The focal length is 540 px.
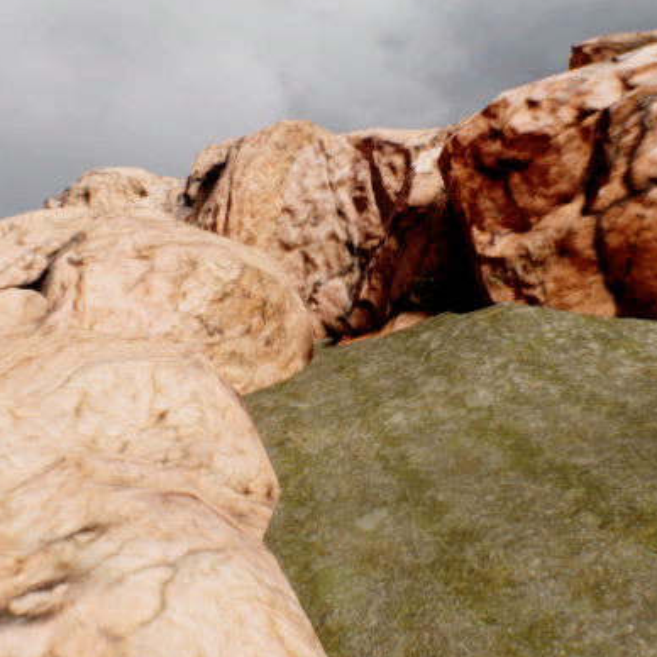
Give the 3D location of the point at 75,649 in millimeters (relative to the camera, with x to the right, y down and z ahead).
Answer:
(-3404, 4245, 7660)

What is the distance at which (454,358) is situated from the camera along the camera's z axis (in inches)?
901

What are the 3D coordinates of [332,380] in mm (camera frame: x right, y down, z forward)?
(154, 2202, 24753)

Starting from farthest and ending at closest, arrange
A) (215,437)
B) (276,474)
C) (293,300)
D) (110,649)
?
(293,300), (276,474), (215,437), (110,649)

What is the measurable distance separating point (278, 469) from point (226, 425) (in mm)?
2453

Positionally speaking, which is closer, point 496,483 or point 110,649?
point 110,649

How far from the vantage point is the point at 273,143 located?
219 ft

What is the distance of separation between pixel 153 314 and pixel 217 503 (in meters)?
14.2

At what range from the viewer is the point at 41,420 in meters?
14.6

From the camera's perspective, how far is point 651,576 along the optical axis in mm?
9437

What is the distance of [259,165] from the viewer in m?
66.3

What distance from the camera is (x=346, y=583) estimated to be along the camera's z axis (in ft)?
38.0

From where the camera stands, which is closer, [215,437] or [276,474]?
[215,437]

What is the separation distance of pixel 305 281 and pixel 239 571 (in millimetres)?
50560

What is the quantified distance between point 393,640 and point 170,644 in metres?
3.73

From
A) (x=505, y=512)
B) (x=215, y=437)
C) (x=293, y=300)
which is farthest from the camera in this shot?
(x=293, y=300)

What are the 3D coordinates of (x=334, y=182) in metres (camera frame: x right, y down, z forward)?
(0.62, -16.81, 60.16)

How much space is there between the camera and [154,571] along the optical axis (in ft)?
30.1

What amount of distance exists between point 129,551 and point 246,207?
194 feet

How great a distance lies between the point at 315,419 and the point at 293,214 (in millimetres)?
45781

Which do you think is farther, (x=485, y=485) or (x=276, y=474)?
(x=276, y=474)

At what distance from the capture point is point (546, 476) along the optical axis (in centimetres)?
1361

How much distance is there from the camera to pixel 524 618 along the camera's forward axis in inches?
368
